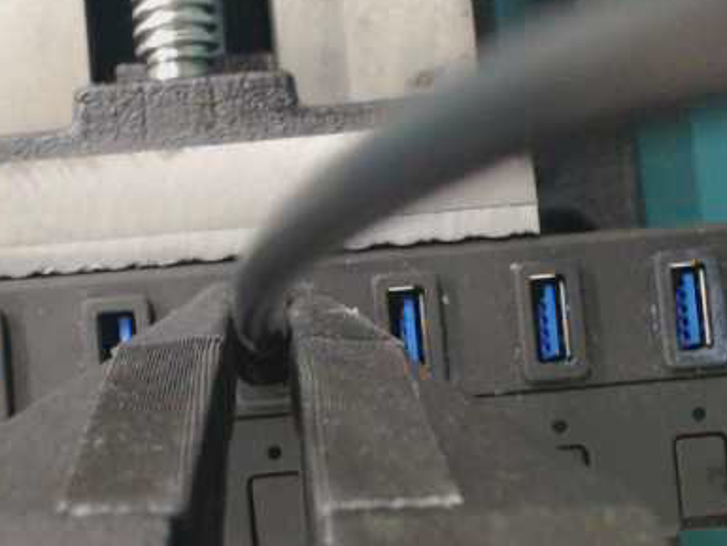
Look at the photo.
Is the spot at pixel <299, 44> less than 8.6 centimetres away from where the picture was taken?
No
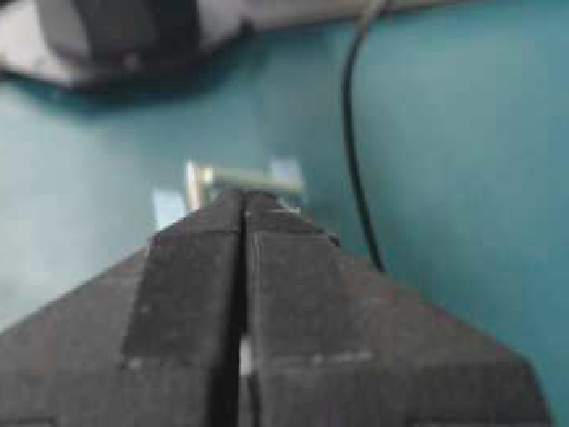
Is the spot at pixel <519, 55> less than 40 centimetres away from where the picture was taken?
No
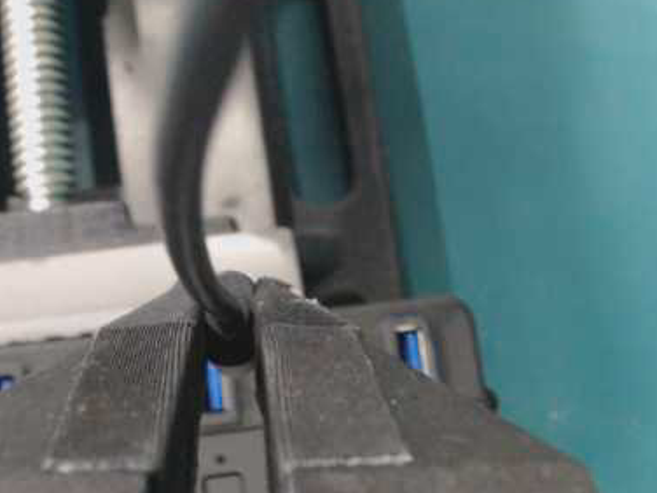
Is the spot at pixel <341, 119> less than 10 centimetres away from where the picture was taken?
No
